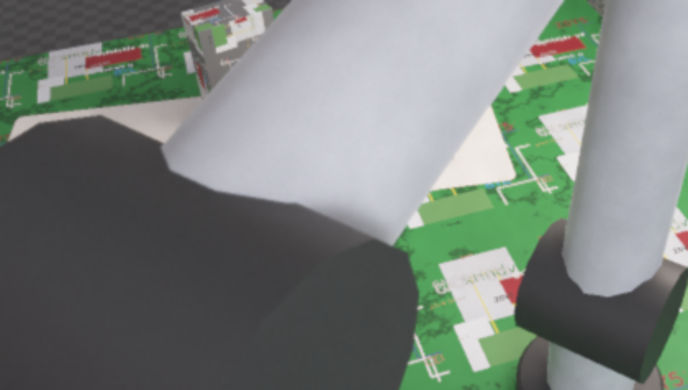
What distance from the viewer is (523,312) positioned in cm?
69.2

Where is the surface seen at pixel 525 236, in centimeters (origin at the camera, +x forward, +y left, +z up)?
(96.2, -20.9, -4.8)

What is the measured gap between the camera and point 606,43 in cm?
55.8

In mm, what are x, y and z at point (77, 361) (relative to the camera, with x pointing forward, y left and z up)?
(217, 65, -41)

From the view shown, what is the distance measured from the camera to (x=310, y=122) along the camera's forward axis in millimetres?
253

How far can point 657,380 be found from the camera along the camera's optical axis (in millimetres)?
760

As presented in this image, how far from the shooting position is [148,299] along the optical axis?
0.21 m

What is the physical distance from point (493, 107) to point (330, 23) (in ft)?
2.99

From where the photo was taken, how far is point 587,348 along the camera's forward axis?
66.8 centimetres

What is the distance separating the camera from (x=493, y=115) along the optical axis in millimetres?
1139

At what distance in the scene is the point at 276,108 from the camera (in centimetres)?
25.4

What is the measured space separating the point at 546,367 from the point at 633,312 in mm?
167

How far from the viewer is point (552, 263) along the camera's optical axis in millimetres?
675

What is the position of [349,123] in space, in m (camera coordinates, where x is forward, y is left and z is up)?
(0.254, -0.002, 0.021)
